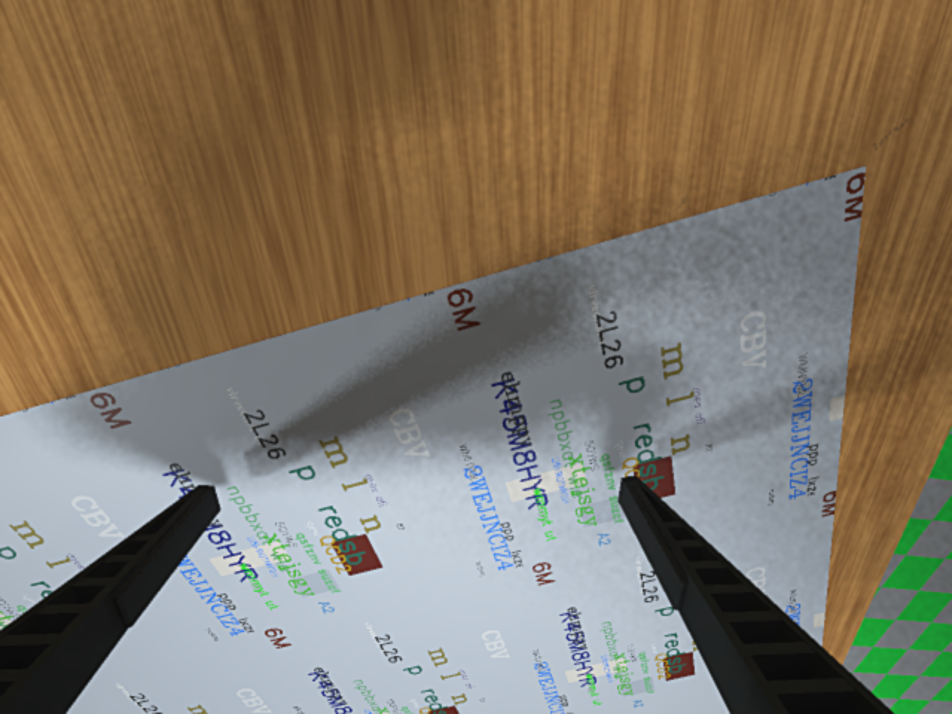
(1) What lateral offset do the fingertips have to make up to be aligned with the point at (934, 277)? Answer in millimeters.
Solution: right by 116 millimeters
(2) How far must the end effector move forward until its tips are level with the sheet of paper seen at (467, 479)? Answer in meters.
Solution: 0.007 meters
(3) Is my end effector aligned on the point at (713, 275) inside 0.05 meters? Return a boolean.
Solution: false
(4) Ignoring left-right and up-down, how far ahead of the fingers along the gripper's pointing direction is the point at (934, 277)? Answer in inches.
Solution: 0.3 inches
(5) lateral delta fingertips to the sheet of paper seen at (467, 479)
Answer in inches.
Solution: right by 0.4 inches
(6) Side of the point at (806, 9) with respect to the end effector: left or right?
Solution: right
